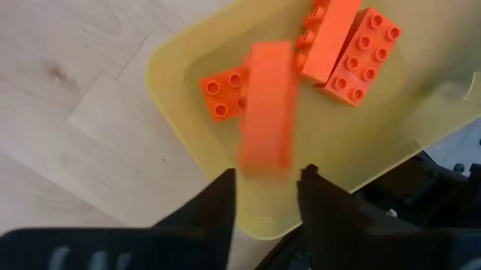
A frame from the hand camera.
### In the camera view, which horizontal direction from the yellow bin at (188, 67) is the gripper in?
Right.

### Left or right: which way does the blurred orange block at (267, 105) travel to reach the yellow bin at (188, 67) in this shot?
Left.

